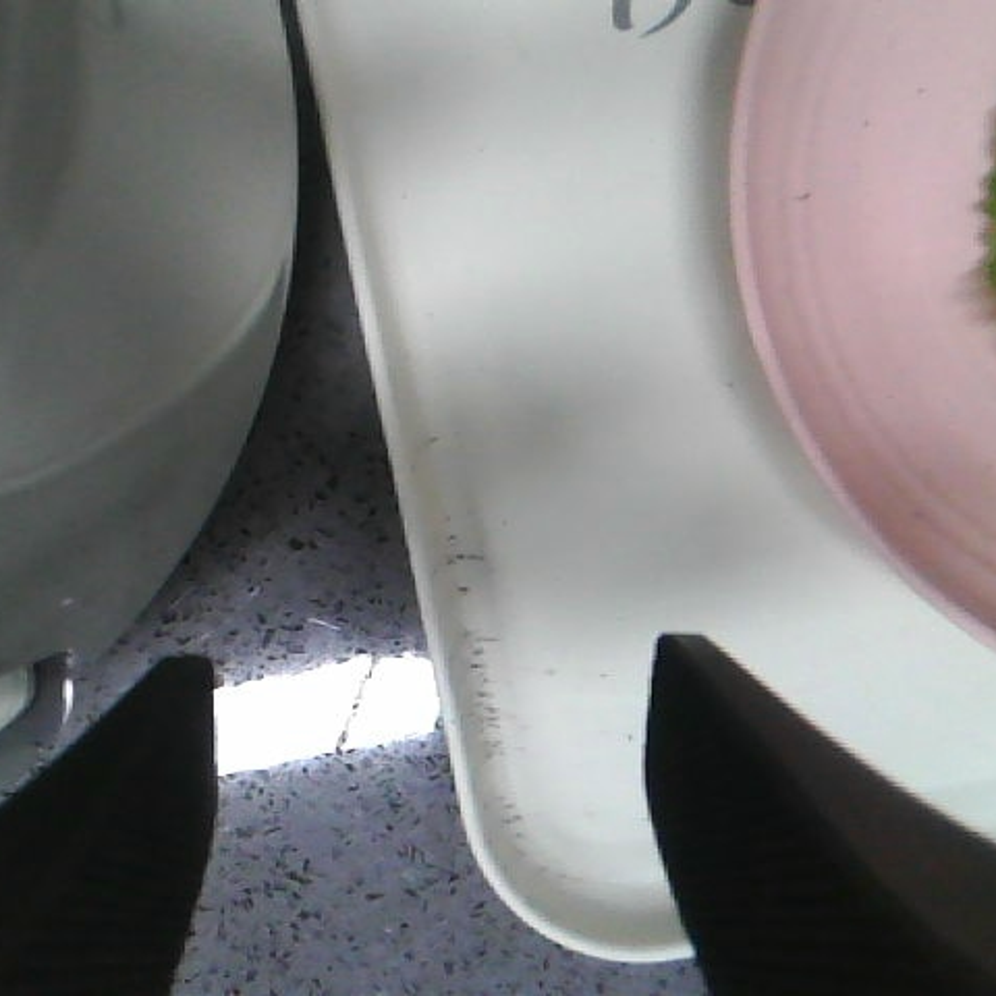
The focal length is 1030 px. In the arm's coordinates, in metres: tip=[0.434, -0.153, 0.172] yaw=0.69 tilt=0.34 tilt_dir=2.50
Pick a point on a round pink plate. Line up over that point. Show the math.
Round pink plate: at (941, 430)
Going straight down, the gripper lands at: (453, 582)
Error right in the picture ≈ 0.096 m
Error up in the picture ≈ 0.032 m
Picture right, in the arm's axes = (cos(yaw), sin(yaw)) = (cos(0.69), sin(0.69)) = (0.771, 0.637)
Picture up, in the arm's axes = (-sin(yaw), cos(yaw)) = (-0.637, 0.771)
Move = error right × picture right + error up × picture up = 0.096 × (0.771, 0.637) + 0.032 × (-0.637, 0.771) = (0.054, 0.086) m
New position = tip + move = (0.434, -0.153) + (0.054, 0.086) = (0.488, -0.067) m
Distance to move = √(0.054² + 0.086²) = 0.102 m
Lined up already (within 0.02 m)? 0.102 ≥ 0.02, so no
